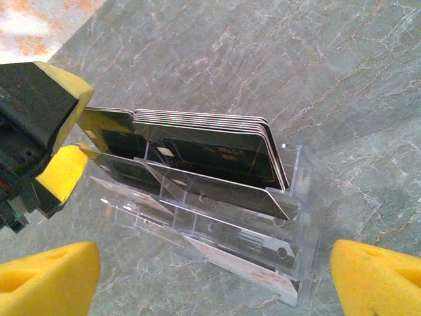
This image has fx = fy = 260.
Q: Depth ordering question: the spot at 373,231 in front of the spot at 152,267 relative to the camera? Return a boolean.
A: True
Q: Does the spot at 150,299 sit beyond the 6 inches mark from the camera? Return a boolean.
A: True
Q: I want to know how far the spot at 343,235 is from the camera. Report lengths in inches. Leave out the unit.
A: 7.3
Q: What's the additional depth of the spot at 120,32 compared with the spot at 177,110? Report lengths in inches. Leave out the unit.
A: 3.6
